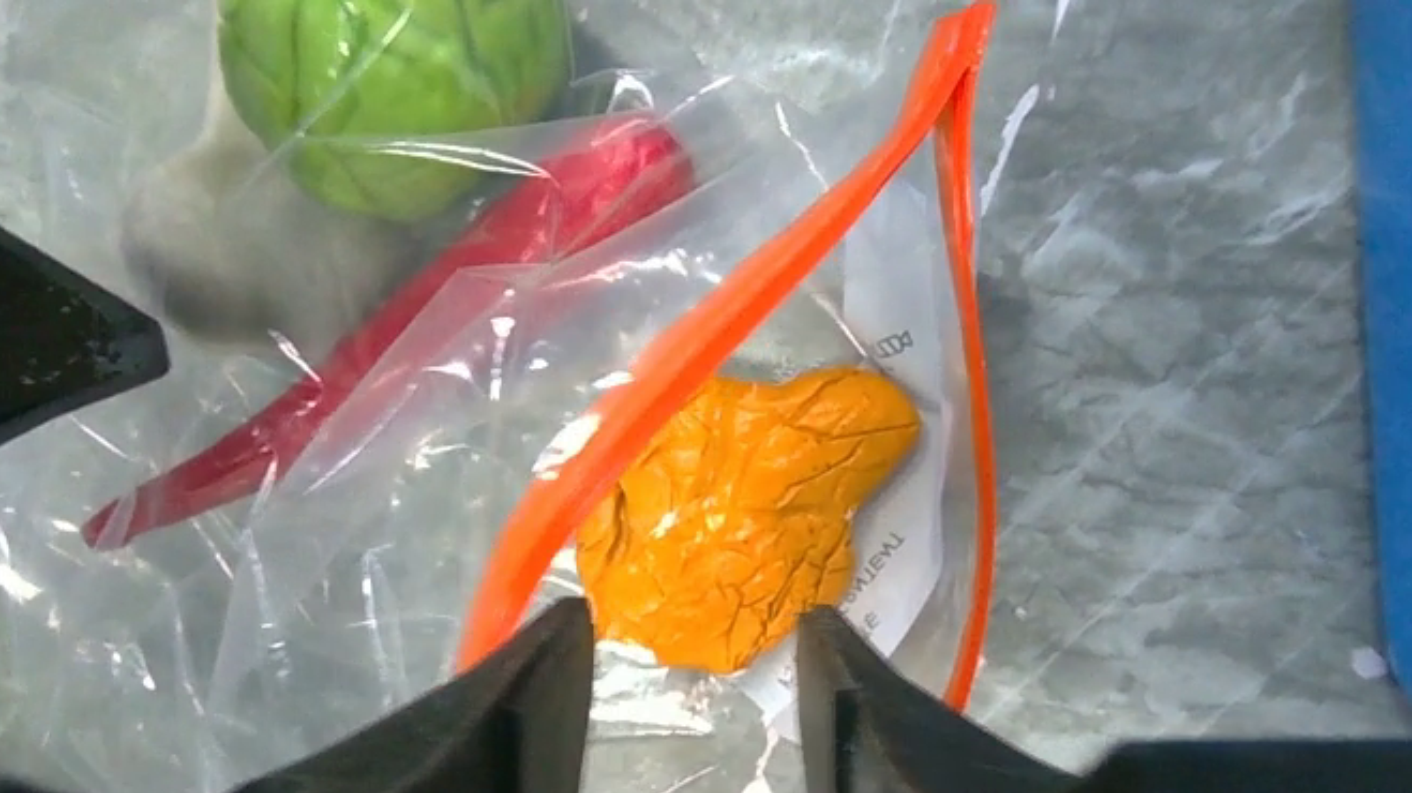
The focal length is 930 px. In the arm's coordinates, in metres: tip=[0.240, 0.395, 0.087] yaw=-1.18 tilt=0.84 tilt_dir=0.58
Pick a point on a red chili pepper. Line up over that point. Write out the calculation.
Red chili pepper: pixel (622, 172)
Where the gripper would land: (762, 579)
Gap right in the image ≈ -0.027 m
Gap up in the image ≈ 0.087 m
Image right, in the arm's axes = (cos(yaw), sin(yaw)) = (cos(-1.18), sin(-1.18)) = (0.381, -0.925)
Image up, in the arm's axes = (-sin(yaw), cos(yaw)) = (0.925, 0.381)
Move = gap right · image right + gap up · image up = -0.027 · (0.381, -0.925) + 0.087 · (0.925, 0.381) = (0.070, 0.058) m
Target = tip + move = (0.240, 0.395) + (0.070, 0.058) = (0.310, 0.453) m
Length of the move = √(0.070² + 0.058²) = 0.091 m
Lined up before moving (within 0.02 m)? 0.091 ≥ 0.02, so no
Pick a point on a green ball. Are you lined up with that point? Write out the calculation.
Green ball: pixel (356, 76)
Where the gripper would land: (762, 579)
Gap right in the image ≈ -0.071 m
Gap up in the image ≈ 0.100 m
Image right, in the arm's axes = (cos(yaw), sin(yaw)) = (cos(-1.18), sin(-1.18)) = (0.381, -0.925)
Image up, in the arm's axes = (-sin(yaw), cos(yaw)) = (0.925, 0.381)
Move = gap right · image right + gap up · image up = -0.071 · (0.381, -0.925) + 0.100 · (0.925, 0.381) = (0.065, 0.104) m
Target = tip + move = (0.240, 0.395) + (0.065, 0.104) = (0.305, 0.499) m
Length of the move = √(0.065² + 0.104²) = 0.123 m
Lined up (within 0.02 m)? 0.123 ≥ 0.02, so no
